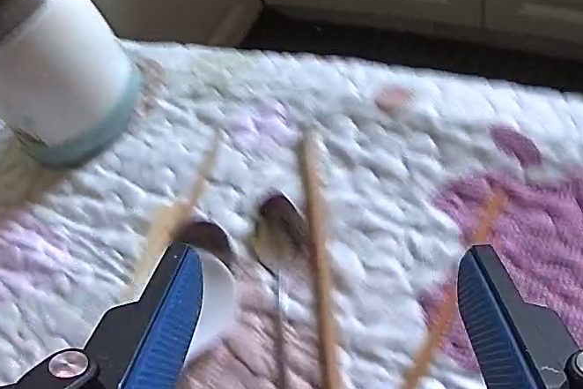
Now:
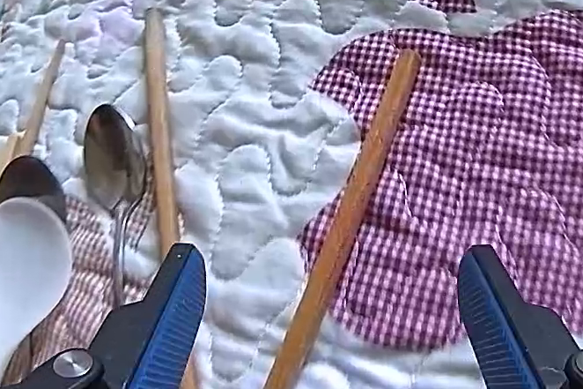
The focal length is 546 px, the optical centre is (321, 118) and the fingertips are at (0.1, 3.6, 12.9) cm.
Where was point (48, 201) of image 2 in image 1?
[221, 257]
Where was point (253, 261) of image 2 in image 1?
[388, 314]
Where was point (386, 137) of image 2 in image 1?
[481, 241]
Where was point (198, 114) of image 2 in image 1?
[345, 208]
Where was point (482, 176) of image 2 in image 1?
[538, 271]
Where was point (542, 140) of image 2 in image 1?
[577, 253]
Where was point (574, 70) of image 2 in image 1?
out of view
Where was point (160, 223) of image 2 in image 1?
[318, 283]
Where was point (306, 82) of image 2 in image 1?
[426, 198]
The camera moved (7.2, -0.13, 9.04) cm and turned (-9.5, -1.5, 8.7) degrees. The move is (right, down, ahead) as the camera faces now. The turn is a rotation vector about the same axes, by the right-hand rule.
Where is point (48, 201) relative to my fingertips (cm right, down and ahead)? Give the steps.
Same point in image 1: (221, 257)
Lens distortion: too large to triangulate
Depth by eye ≈ 19.9 cm
Right of the camera ≈ -11.0 cm
Down from the camera ≈ 3.3 cm
Offset = (right, down, depth) - fingertips = (-11.0, 3.3, 19.9) - (0.1, 3.6, 12.9) = (-11.1, -0.3, 7.0) cm
Between the fingers? no
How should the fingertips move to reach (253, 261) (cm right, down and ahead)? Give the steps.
Same point in image 1: (388, 314)
Lens distortion: small
With the camera's turn undone = (388, 314) rotated by (9.5, 1.5, -8.7) degrees = (421, 205)
Parallax in x = 421 - 253 = 168 px
Pixels from centre = 421 - 321 = 100 px
Depth = (focal length * move right - pixels from centre * move ahead) / parallax = (546 * 7.2 - 100 * 9.04) / 168 = (3931.2 - 904) / 168 = 3027.2 / 168 = 18.0 cm
Right of the camera = (x - centre x) * depth / focal length = (253 - 321) * 18.0 / 546 = -2.2 cm
Down from the camera = (y - centre y) * depth / focal length = (261 - 118) * 18.0 / 546 = 4.7 cm
Offset = (right, down, depth) - fingertips = (-2.2, 4.7, 18.0) - (0.1, 3.6, 12.9) = (-2.3, 1.1, 5.1) cm
Between the fingers? no
